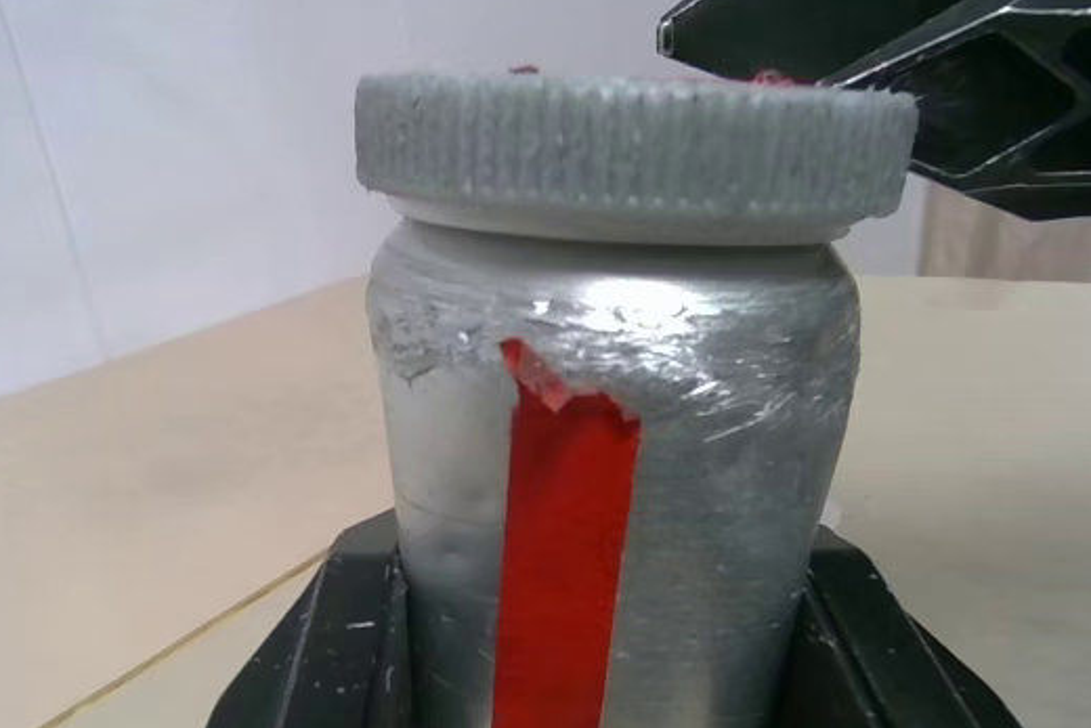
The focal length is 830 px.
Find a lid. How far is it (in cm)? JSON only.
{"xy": [643, 162], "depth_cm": 5.6}
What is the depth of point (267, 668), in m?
0.067
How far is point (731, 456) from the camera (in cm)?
6.1
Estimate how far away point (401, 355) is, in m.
0.067
